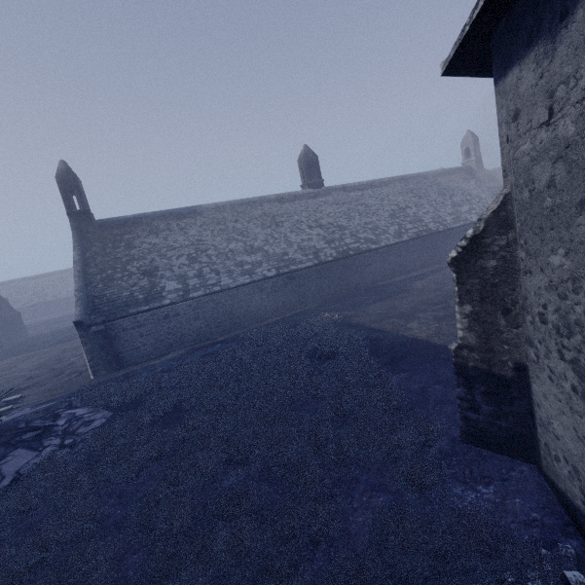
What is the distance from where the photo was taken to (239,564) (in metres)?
4.94

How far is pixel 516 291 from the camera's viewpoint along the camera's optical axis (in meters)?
5.20

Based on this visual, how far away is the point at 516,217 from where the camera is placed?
483cm

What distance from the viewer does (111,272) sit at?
19.4 meters

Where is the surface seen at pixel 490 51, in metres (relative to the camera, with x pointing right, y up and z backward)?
(3.24, 3.95, -5.01)

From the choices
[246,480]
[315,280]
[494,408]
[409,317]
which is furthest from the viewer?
[315,280]

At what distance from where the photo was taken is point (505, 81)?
14.6 feet

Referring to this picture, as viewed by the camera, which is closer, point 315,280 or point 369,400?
point 369,400

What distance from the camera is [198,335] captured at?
19.5 metres

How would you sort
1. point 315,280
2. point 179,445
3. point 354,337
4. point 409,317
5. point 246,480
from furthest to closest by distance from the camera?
1. point 315,280
2. point 409,317
3. point 354,337
4. point 179,445
5. point 246,480

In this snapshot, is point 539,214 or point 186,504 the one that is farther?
point 186,504

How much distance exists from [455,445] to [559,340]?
3670mm

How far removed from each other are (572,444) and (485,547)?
1.87 metres

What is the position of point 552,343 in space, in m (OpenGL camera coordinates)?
(3.70, -0.72, -4.35)

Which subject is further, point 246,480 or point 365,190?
point 365,190

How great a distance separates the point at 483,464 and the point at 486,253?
413 centimetres

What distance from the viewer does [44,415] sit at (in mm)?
12743

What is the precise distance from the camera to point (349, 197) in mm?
29712

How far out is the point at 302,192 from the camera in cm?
2875

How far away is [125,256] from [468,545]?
21.7m

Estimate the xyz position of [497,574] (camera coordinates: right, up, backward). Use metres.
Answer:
(2.63, -3.61, -3.93)

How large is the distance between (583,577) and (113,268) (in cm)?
2219

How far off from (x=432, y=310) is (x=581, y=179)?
1344cm
